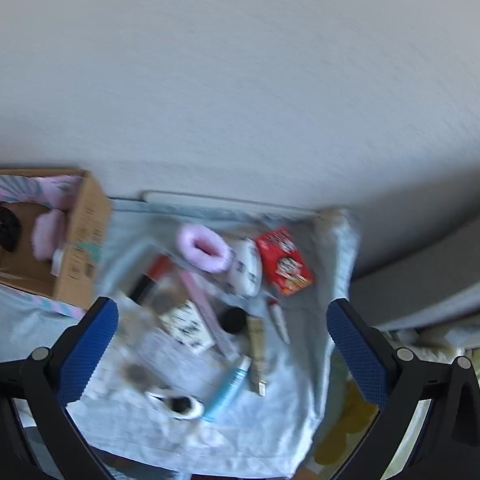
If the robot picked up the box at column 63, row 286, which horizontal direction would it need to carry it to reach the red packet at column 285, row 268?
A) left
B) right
B)
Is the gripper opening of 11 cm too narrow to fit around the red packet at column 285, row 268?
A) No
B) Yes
A)
